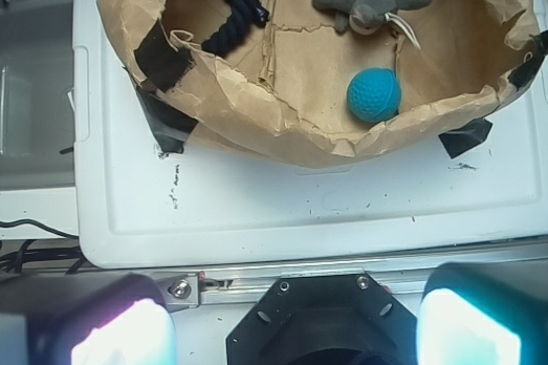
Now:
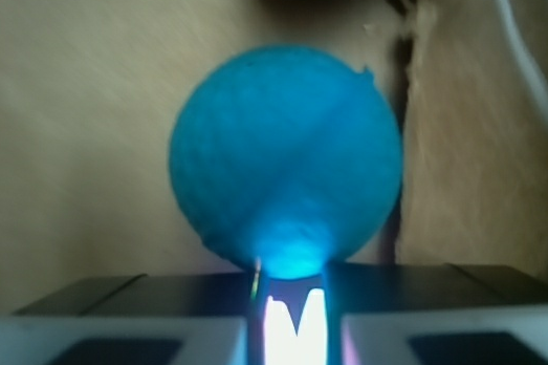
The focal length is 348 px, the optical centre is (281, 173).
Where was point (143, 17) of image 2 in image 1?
[324, 46]
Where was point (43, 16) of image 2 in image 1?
[297, 46]
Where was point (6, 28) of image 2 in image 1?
[287, 50]
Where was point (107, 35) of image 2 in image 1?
[315, 51]
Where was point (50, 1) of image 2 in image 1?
[299, 42]
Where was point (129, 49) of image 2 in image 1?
[321, 55]
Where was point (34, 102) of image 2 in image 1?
[296, 69]
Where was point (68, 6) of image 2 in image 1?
[304, 44]
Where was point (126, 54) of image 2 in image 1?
[320, 56]
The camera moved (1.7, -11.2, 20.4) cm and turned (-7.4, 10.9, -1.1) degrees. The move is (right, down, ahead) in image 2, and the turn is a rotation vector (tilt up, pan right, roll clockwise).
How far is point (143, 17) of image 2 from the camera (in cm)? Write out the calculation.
Same point in image 1: (324, 46)
Lens distortion: small
Corrected for the turn = (324, 46) rotated by (7.4, -10.9, 1.1) degrees = (261, -7)
Disparity in x = 261 − 143 = 118 px
Pixels from centre = 261 − 281 = -20 px
Depth = (focal length × move right − pixels from centre × move ahead) ÷ disparity = (348 × 1.7 − (-20) × 20.4) ÷ 118 = (591.6 − (-408)) ÷ 118 = 999.6 ÷ 118 = 8.5 cm
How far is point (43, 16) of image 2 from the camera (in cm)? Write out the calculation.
Same point in image 1: (297, 46)
Lens distortion: too large to triangulate
Depth by eye ≈ 7.7 cm
